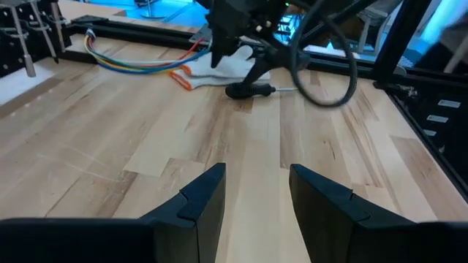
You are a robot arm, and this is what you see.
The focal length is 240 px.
From the wrist camera view, how far is the white glove at (228,64) from the fingertips, in millimetres? Roughly is fine. Reply in plain English.
It's 405 mm.

